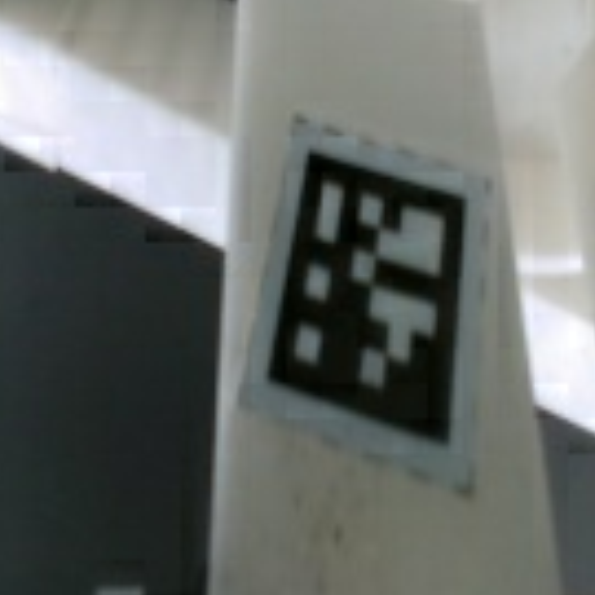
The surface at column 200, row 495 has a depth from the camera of 27 centimeters.
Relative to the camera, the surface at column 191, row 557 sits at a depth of 29 centimeters.
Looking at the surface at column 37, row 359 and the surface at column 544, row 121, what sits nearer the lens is the surface at column 544, row 121.
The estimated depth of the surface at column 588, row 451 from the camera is 22 centimeters.
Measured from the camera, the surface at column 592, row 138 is 12 centimeters away.
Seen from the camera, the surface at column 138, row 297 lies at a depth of 23 centimeters.
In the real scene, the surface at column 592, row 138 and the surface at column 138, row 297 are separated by 15 centimeters, point to point.
